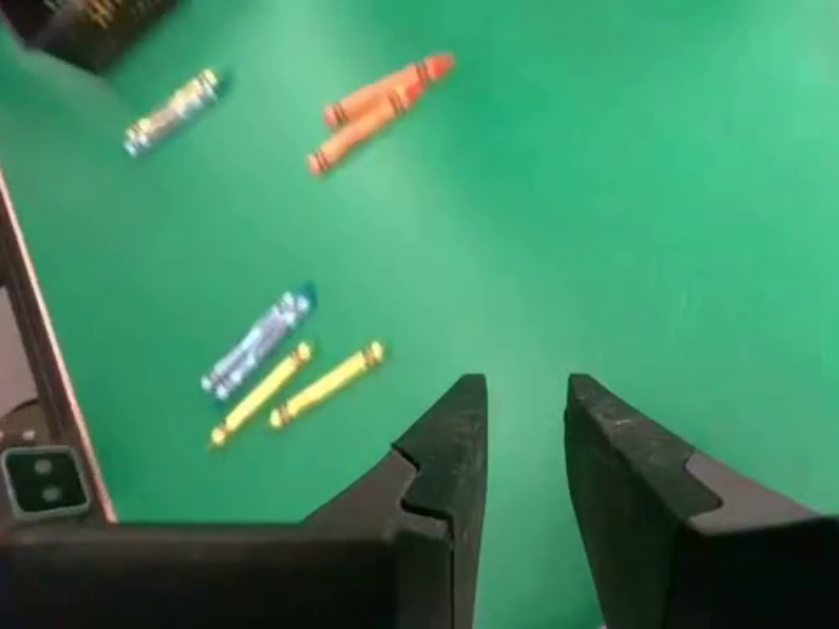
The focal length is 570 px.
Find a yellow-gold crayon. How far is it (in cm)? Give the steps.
Pixel: (367, 357)
Edge pixels: (271, 422), (382, 348)
Apparent span = sqrt((382 - 271)^2 + (422 - 348)^2) = 133 px
Actual span ≈ 7.9 cm
Distance = focal length * actual span / apparent span = 570 * 7.9 / 133 = 33.9 cm
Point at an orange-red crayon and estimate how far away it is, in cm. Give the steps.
Pixel: (425, 70)
Edge pixels: (325, 118), (453, 58)
Apparent span = sqrt((453 - 325)^2 + (118 - 58)^2) = 141 px
Actual span ≈ 9.2 cm
Distance = focal length * actual span / apparent span = 570 * 9.2 / 141 = 37.2 cm
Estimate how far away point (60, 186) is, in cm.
42.5
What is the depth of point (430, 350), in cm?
32.2
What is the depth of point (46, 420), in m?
0.371
